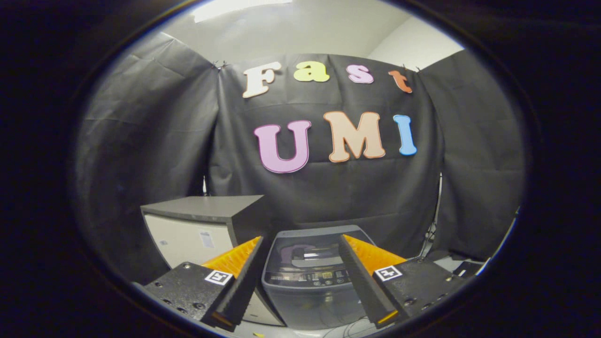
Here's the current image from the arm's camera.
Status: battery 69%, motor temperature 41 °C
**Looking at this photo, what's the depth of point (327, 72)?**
73.9 centimetres

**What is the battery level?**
69%

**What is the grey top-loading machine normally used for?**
It is normally used for washing clothes.

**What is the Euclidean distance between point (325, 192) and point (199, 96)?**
101.2 centimetres

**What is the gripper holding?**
The gripper isn't holding anything.

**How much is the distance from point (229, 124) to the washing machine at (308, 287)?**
89.6 centimetres

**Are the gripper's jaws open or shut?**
They are open.

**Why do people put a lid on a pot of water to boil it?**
A lid traps heat, so the water boils faster.

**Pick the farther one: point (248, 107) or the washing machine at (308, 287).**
Point (248, 107)

